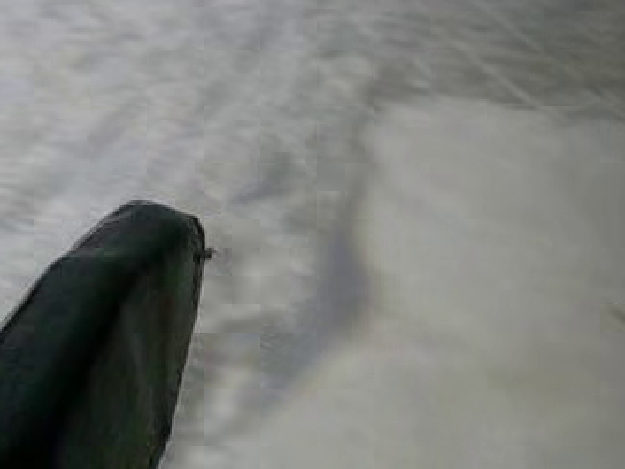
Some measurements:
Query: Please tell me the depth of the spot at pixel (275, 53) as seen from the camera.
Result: The depth is 0.803 meters.
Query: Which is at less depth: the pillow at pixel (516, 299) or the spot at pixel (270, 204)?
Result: The pillow at pixel (516, 299) is closest.
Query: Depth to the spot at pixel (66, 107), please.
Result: About 0.707 meters.
